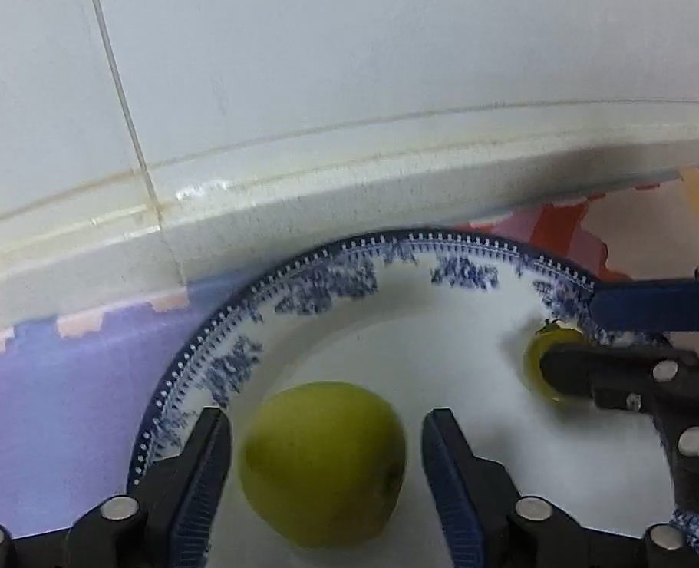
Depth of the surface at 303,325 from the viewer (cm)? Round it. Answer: 18 cm.
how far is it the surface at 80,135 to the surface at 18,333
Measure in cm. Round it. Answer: 10 cm.
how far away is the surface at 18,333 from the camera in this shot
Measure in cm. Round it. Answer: 18 cm.
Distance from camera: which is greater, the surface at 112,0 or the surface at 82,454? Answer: The surface at 82,454.
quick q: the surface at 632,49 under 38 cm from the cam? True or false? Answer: True.
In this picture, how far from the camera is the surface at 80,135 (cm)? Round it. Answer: 15 cm.
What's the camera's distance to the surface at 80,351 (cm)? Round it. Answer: 18 cm.
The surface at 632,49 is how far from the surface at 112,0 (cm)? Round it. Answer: 24 cm.
